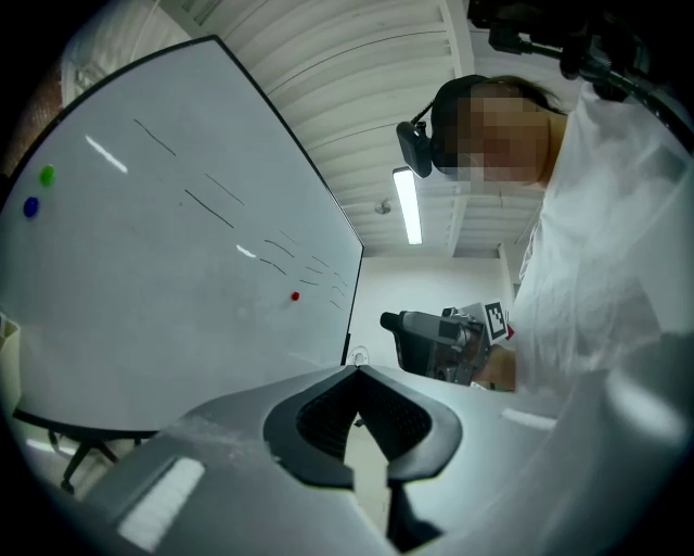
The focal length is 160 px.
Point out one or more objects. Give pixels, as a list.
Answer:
- blue magnet [31,207]
- green magnet [47,174]
- small red magnet [295,295]
- upright whiteboard [163,270]

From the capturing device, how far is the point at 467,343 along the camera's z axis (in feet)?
0.544
